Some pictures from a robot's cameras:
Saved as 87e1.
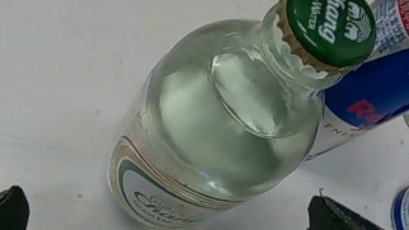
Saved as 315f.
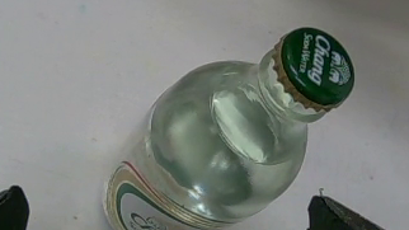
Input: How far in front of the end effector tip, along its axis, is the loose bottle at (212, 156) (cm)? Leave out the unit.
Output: 3.2
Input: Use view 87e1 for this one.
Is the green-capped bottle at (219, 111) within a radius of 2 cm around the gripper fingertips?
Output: No.
